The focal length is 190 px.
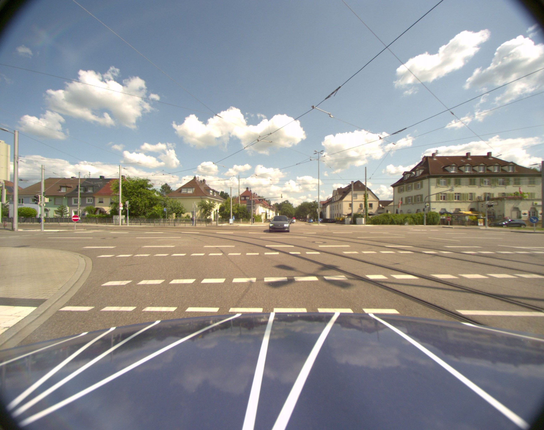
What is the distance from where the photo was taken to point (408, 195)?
4690 centimetres

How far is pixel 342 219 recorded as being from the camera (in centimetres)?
4918

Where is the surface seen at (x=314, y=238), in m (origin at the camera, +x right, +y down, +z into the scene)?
(2.76, 1.44, 12.88)

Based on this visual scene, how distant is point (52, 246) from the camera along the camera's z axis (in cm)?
1022

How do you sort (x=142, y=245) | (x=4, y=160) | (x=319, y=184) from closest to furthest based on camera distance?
(x=4, y=160) < (x=142, y=245) < (x=319, y=184)

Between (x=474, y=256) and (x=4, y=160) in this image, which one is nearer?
(x=4, y=160)

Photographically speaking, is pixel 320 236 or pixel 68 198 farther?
pixel 68 198

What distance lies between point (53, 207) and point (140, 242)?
53533mm

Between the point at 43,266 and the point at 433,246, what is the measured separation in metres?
16.0

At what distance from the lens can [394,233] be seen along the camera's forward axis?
16087mm

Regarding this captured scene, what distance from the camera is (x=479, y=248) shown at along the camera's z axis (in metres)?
8.90

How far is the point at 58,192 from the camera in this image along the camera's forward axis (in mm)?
44483

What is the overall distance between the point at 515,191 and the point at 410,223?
960 inches

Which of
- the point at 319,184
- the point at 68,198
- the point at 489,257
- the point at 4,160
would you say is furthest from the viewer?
the point at 68,198

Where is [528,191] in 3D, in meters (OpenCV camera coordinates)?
(51.99, -5.19, 38.90)

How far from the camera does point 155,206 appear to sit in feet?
132

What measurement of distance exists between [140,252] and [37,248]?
239 inches

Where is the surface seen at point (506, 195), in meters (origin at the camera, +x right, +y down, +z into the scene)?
(47.75, -4.37, 39.04)

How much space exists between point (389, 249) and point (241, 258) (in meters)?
6.74

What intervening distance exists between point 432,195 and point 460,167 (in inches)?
383

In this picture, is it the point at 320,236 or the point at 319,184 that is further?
the point at 319,184

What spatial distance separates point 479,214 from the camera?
117 ft

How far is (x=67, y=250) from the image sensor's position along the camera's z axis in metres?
9.21
